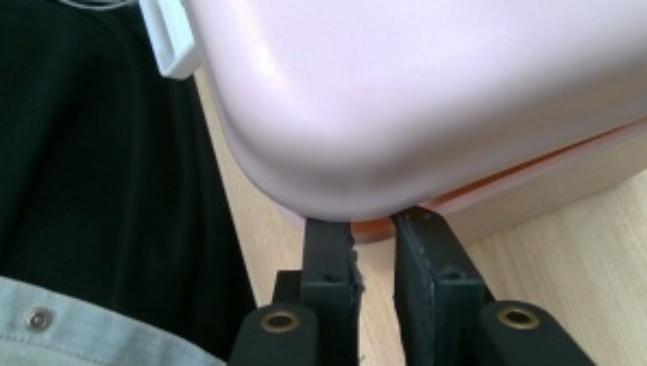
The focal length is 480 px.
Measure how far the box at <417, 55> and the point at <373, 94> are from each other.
1.0 cm.
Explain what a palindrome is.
A palindrome is a word or phrase that reads the same forwards and backwards, such as "level".
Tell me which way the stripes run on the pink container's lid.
The lid is plain, without stripes.
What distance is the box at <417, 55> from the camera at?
7.6 cm.
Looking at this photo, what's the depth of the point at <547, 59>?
7.6 cm.
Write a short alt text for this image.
Black gripper fingers at the rounded corner of a pale pink lidded container.
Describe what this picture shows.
Two black gripper fingers are at the corner of a pale pink container with a rounded lid, on a light wood-look surface beside some dark fabric.
